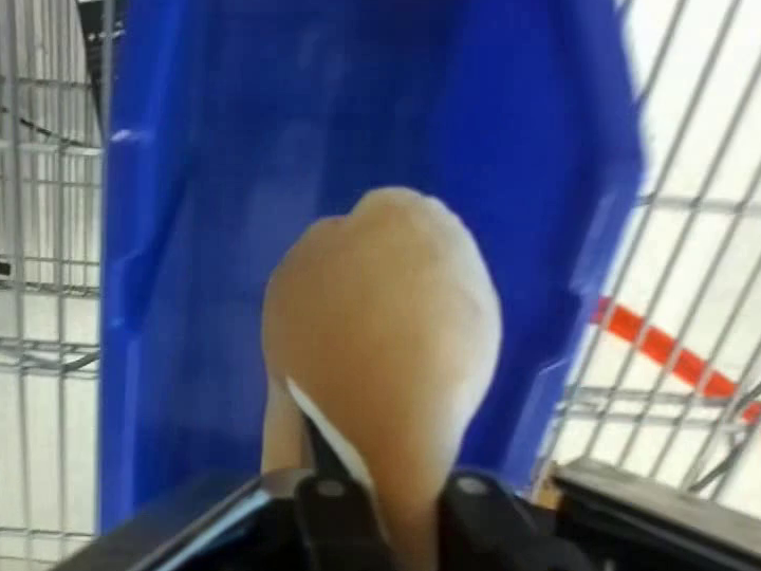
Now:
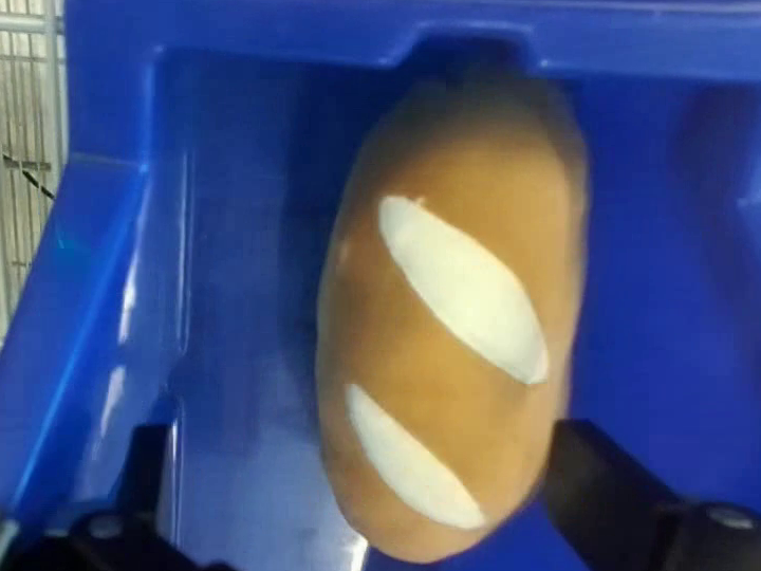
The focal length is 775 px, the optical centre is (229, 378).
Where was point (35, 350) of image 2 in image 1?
[164, 60]
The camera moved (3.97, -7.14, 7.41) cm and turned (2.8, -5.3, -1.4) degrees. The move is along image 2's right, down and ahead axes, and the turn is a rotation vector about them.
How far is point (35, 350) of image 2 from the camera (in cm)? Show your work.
Same point in image 1: (164, 60)
Lens distortion: small
Corrected for the turn = (164, 60) rotated by (-2.8, 5.3, 1.4) degrees = (244, 104)
Parallax in y = 104 − 350 = -246 px
Pixels from centre = 104 − 378 = -274 px
Depth = (focal length × move down − pixels from centre × move ahead) / parallax = (775 × (-7.14) − (-274) × 7.41) / (-246) = (-5533.5 − (-2030.34)) / (-246) = -3503.16 / (-246) = 14.2 cm
